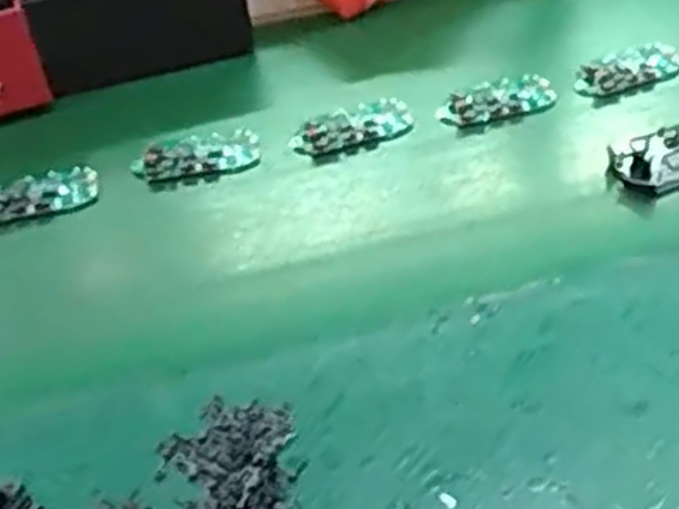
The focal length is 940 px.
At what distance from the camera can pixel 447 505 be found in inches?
20.94

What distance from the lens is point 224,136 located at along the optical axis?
30.95 inches

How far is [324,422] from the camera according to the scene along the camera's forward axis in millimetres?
583

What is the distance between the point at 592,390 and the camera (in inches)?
22.45

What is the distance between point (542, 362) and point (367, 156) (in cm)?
25.2

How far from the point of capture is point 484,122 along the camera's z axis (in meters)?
0.773

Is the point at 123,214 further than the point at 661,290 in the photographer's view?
Yes

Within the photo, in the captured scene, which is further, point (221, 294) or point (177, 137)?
point (177, 137)

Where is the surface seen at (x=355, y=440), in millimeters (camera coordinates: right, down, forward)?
(10, 112, 573)

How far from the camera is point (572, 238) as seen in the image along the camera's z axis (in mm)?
683

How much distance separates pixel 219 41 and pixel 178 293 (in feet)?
0.952

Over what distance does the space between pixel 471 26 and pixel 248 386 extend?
1.539ft

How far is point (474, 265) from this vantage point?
667 millimetres

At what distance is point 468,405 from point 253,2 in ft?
1.617

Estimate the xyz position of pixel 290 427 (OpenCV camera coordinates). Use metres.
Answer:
(-0.028, 0.104, 0.580)

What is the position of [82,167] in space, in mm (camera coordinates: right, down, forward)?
(-202, -70, 775)

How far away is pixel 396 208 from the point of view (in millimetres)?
721

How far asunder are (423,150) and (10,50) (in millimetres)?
348

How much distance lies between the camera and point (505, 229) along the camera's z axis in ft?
2.280

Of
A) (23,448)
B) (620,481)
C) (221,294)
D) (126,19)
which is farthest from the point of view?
(126,19)

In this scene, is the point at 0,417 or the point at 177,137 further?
the point at 177,137

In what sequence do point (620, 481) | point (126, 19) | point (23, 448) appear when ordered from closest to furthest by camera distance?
point (620, 481) → point (23, 448) → point (126, 19)

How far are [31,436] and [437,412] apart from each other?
0.817 feet
